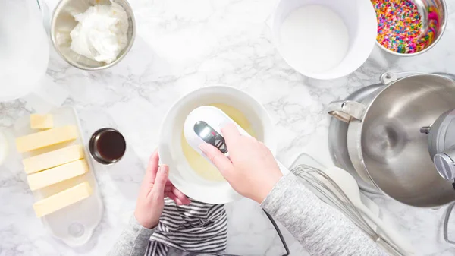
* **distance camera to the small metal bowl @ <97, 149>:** 107.4 cm
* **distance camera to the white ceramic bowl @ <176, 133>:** 100.7 cm
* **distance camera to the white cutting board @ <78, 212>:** 109.3 cm
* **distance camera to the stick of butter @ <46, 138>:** 105.4 cm
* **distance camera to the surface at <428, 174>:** 103.3 cm
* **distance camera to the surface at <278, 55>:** 109.4 cm
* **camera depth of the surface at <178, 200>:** 101.1 cm
